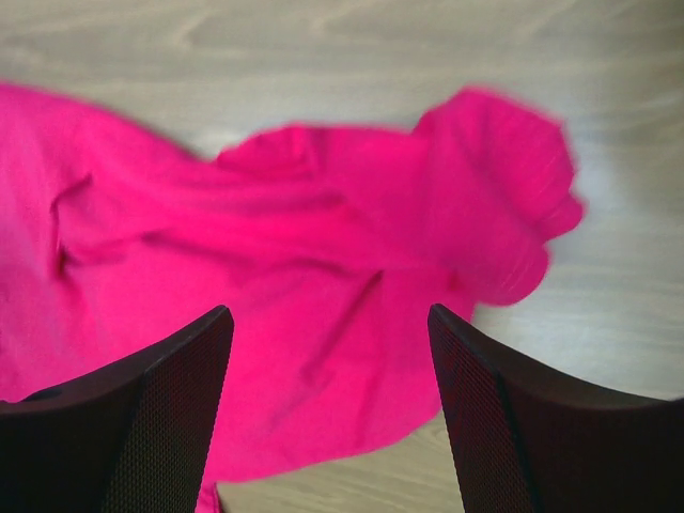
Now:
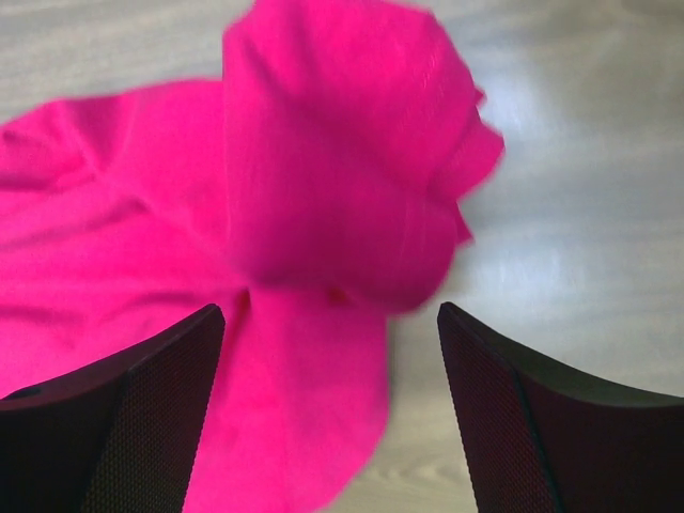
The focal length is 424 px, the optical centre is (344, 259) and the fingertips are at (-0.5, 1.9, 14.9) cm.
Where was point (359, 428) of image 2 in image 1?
[433, 390]
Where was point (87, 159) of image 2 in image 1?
[309, 164]
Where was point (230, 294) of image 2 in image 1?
[367, 272]
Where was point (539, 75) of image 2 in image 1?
[616, 166]
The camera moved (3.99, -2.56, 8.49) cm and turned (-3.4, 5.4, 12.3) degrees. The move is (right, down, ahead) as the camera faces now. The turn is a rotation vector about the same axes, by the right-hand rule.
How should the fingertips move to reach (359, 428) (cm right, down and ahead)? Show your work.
Match in image 1: (433, 390)
Lens distortion: small
Corrected for the turn = (433, 390) rotated by (3.4, -5.4, -12.3) degrees = (413, 344)
Disparity in y = 344 - 428 = -84 px
Pixels from centre = 344 - 259 = 85 px
Depth = (focal length * move down - pixels from centre * move ahead) / disparity = (424 * (-2.56) - 85 * 8.49) / (-84) = (-1085.44 - 721.65) / (-84) = -1807.09 / (-84) = 21.5 cm
Right of the camera = (x - centre x) * depth / focal length = (359 - 344) * 21.5 / 424 = 0.8 cm
Down from the camera = (y - centre y) * depth / focal length = (428 - 259) * 21.5 / 424 = 8.6 cm
Offset = (right, down, depth) - fingertips = (0.8, 8.6, 21.5) - (-0.5, 1.9, 14.9) = (1.3, 6.7, 6.6) cm
Between the fingers? no
